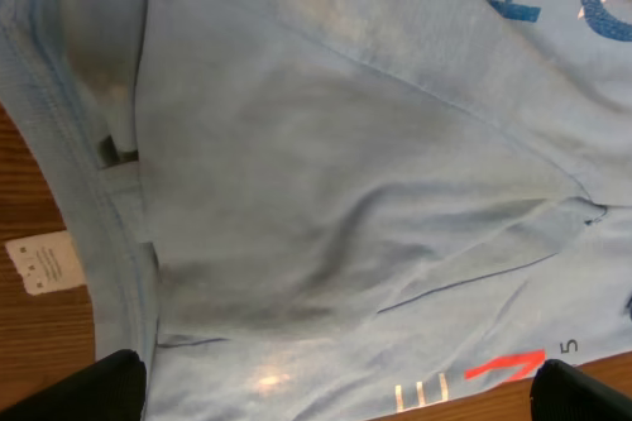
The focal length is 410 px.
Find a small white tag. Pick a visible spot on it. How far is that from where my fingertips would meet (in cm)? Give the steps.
Where the fingertips would meet: pixel (338, 374), depth: about 9.5 cm
Small white tag: pixel (48, 263), depth: about 16.9 cm
Ahead = object depth - fingertip depth = 16.9 - 9.5 = 7.4 cm
Right of the fingertips: about -12.1 cm
Down from the fingertips: about -1.9 cm
Total distance = sqrt(ahead^2 + right^2 + down^2) = sqrt(7.4^2 + (-12.1)^2 + (-1.9)^2) = 14.3 cm
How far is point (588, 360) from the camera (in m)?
0.28
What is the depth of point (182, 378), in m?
0.21
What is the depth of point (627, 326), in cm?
27.6
